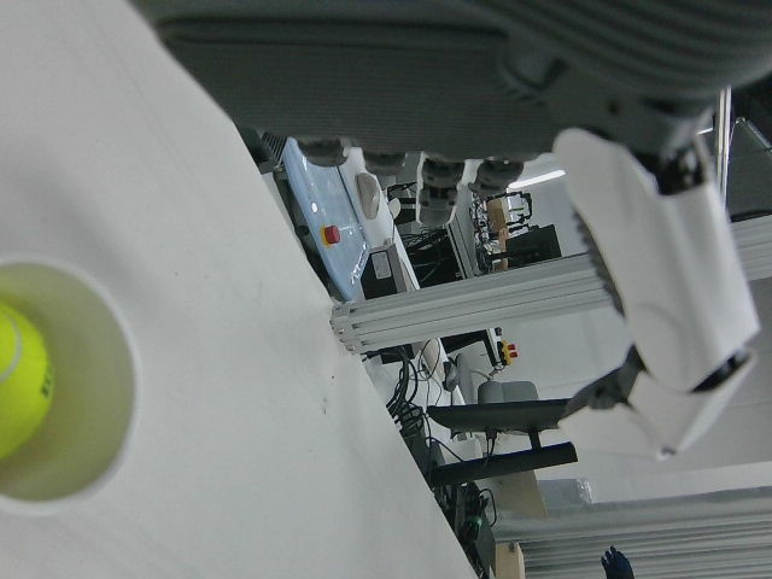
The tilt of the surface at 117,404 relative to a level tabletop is 87°.
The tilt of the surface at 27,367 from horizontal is 17°.
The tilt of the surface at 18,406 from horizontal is 29°.
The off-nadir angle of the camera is 74°.
